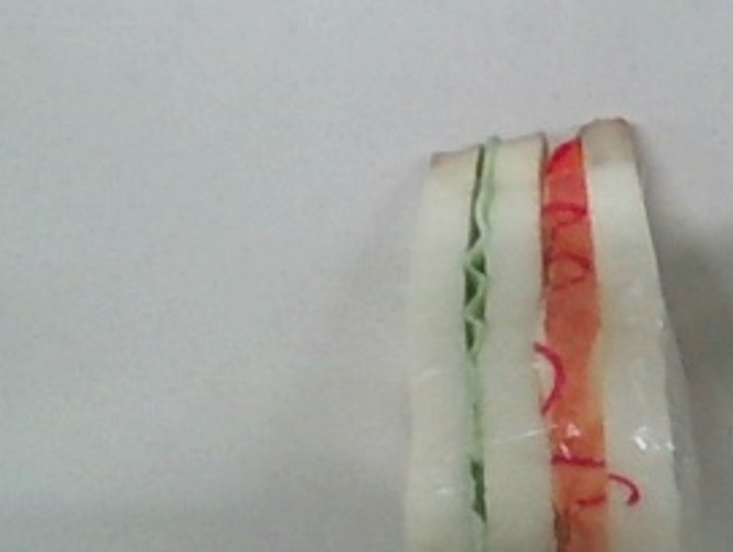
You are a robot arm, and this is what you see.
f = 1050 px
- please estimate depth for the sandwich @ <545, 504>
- 184 mm
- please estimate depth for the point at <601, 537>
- 180 mm
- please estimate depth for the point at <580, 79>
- 233 mm
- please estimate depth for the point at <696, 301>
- 236 mm
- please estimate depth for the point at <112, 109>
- 262 mm
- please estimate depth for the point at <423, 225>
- 231 mm
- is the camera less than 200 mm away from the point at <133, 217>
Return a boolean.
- False
